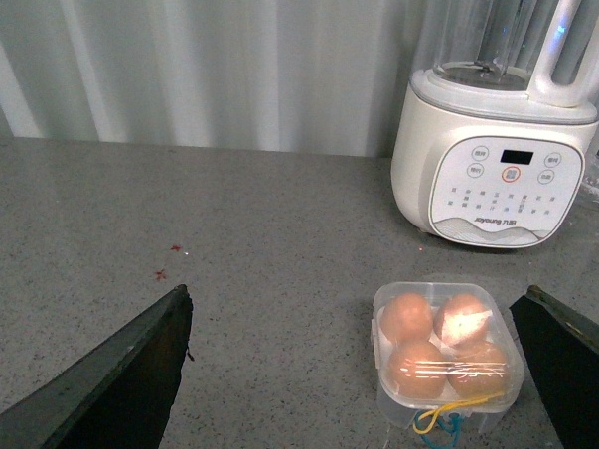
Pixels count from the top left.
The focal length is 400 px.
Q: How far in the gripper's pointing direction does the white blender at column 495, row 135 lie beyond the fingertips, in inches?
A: Approx. 11.9 in.
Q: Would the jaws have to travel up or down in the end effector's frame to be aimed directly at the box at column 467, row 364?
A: Move down.
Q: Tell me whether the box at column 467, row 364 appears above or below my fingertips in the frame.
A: In the frame, the box at column 467, row 364 is below the fingertips.
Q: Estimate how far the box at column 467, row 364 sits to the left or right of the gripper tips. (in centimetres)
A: For the box at column 467, row 364: 9.8 cm right.
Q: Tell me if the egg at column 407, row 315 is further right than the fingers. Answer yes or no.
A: yes
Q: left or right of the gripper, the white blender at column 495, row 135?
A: My answer: right.
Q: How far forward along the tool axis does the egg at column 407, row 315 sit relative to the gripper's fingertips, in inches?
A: Roughly 6.3 in ahead of the tips.
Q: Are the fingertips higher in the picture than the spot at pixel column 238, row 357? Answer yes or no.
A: Yes.
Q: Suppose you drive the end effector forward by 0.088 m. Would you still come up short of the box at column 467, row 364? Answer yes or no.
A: yes
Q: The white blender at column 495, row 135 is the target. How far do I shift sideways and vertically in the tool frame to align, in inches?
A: Move 6.7 in right and 2.2 in down.
